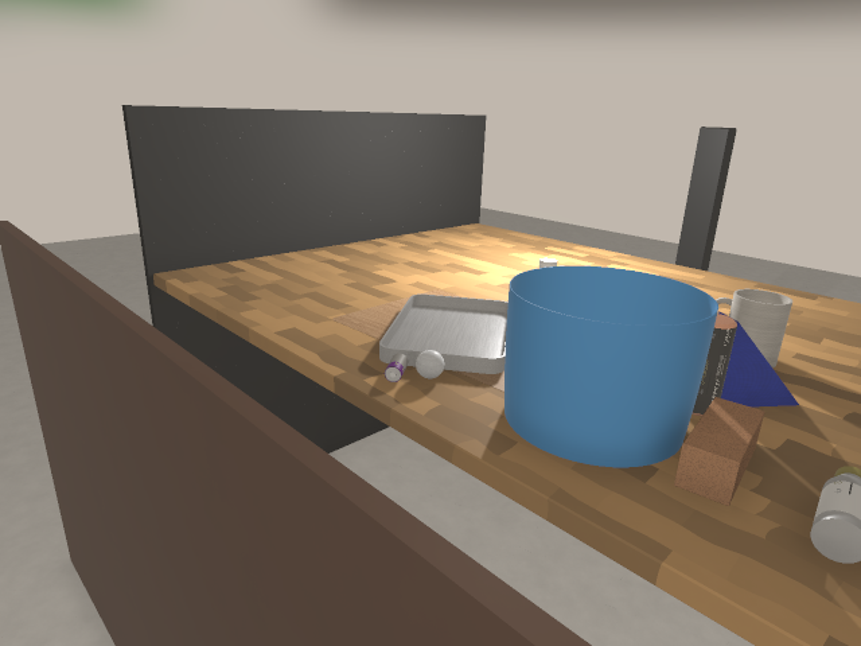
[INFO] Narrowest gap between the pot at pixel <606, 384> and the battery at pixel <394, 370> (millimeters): 155 millimetres
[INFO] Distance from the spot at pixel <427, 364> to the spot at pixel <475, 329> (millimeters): 239 millimetres
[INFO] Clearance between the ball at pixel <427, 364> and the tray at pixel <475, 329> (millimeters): 10 millimetres
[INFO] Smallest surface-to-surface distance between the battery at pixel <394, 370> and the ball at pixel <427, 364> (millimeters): 16 millimetres
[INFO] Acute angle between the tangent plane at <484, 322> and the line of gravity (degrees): 90 deg
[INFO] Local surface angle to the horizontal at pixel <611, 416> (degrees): 87 deg
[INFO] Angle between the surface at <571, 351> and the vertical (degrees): 1 deg
